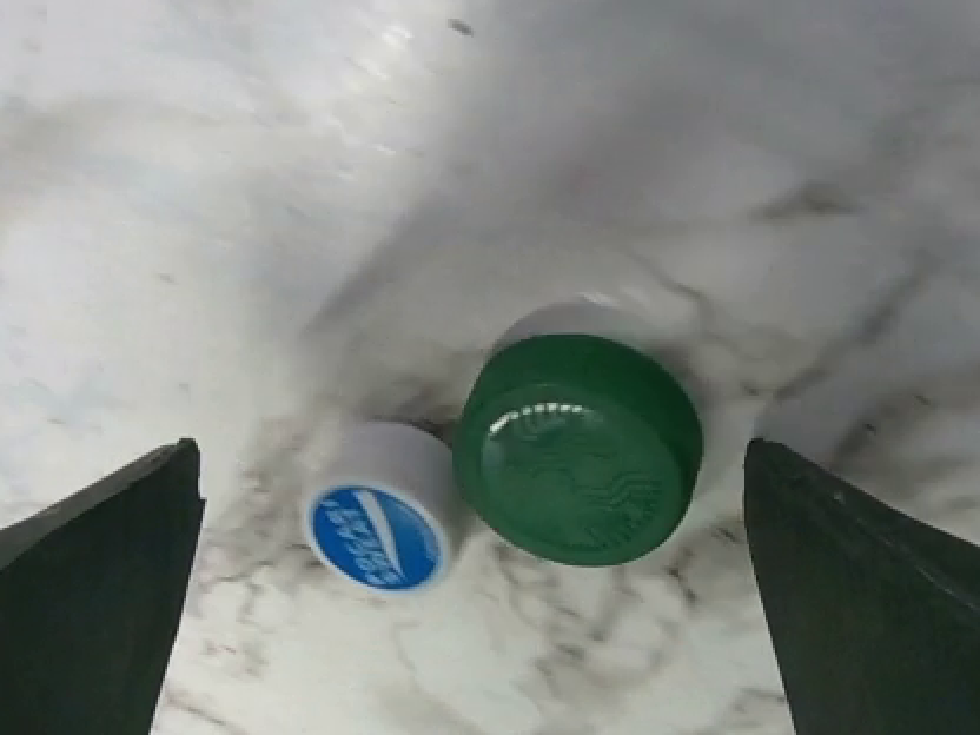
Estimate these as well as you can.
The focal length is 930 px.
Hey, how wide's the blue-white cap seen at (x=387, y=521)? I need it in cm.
It measures about 2.7 centimetres.
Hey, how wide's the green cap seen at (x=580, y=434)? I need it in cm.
It measures about 3.8 centimetres.
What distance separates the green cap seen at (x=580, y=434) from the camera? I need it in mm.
It's about 141 millimetres away.
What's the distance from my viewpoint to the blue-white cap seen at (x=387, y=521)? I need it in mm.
It's 160 millimetres away.
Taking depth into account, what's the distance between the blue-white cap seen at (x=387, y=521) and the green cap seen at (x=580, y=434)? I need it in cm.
Best guess: 4.1 centimetres.
